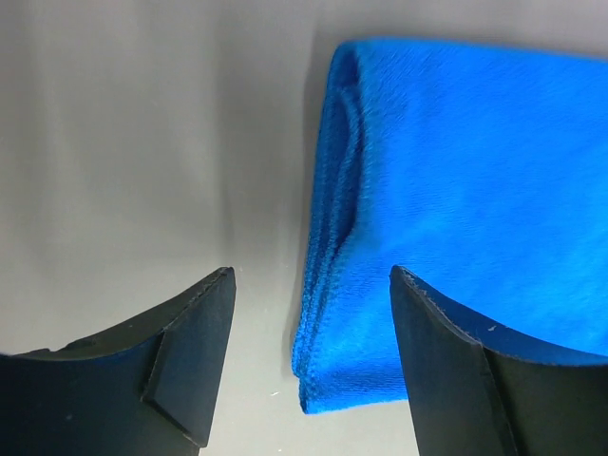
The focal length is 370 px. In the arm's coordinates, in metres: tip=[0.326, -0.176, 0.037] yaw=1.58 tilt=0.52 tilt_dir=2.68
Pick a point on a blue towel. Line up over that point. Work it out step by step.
Blue towel: at (461, 168)
Going straight down, the gripper lands at: (303, 260)
Gap right in the picture ≈ 0.060 m
Gap up in the picture ≈ 0.040 m
Picture right, in the arm's axes = (cos(yaw), sin(yaw)) = (cos(1.58), sin(1.58)) = (-0.009, 1.000)
Picture up, in the arm's axes = (-sin(yaw), cos(yaw)) = (-1.000, -0.009)
Move = gap right × picture right + gap up × picture up = 0.060 × (-0.009, 1.000) + 0.040 × (-1.000, -0.009) = (-0.041, 0.060) m
New position = tip + move = (0.326, -0.176) + (-0.041, 0.060) = (0.285, -0.116) m
Distance to move = √((-0.041)² + 0.060²) = 0.073 m
Lined up already (within 0.02 m)? 0.073 ≥ 0.02, so no
